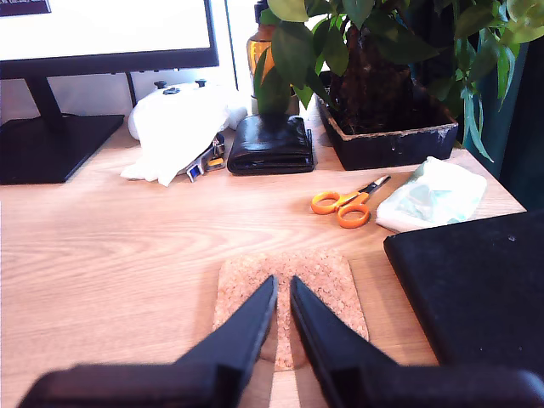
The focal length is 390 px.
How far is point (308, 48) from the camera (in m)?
0.37
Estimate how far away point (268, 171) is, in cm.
42.5
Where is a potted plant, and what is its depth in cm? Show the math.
Location: (382, 121)
Opposite edges: (254, 84), (509, 84)
Size in pixels = 509 − 254 = 255 px
True size ≈ 27.6 cm
Depth = focal length × true size ÷ size in pixels = 390 × 27.6 ÷ 255 = 42.2 cm
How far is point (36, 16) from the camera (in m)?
0.38
